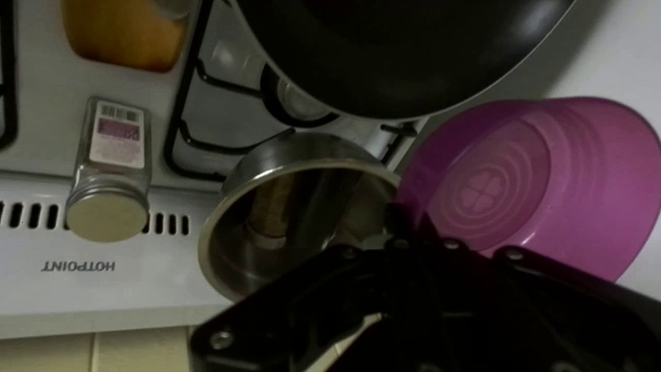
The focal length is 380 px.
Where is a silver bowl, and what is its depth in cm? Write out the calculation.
Pixel: (304, 148)
Endpoints: (197, 246), (378, 160)
Size in pixels = sqrt((378 - 197)^2 + (246 - 160)^2) = 200 px
Actual size: about 14.1 cm
Distance = focal length * actual size / size in pixels = 380 * 14.1 / 200 = 26.8 cm
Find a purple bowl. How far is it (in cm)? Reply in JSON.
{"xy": [588, 170], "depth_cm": 18.4}
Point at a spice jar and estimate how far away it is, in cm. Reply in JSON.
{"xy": [113, 170], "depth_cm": 23.0}
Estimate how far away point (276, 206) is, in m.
0.325
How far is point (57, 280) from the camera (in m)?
0.277
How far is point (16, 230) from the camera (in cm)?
27.8
